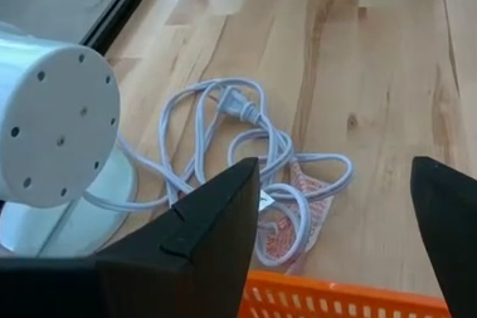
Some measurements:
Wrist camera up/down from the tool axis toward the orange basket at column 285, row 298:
down
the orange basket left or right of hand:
left
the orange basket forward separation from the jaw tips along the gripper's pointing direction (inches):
2.4
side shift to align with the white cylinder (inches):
left: 5.7
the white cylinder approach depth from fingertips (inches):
3.1
